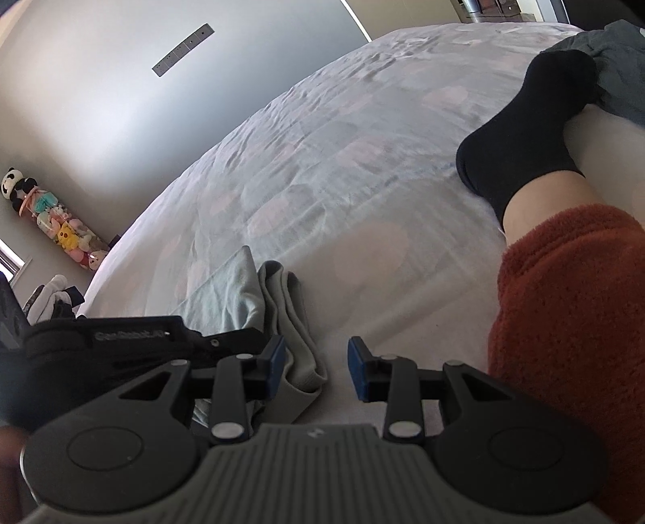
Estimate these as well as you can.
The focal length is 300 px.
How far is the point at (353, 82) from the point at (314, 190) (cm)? 39.6 centimetres
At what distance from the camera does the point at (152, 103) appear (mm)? 1481 millimetres
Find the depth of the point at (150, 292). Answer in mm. 492 millimetres
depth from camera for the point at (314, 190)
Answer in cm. 36.8 centimetres
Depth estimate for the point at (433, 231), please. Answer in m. 0.233 metres
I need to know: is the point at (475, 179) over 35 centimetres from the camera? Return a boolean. False
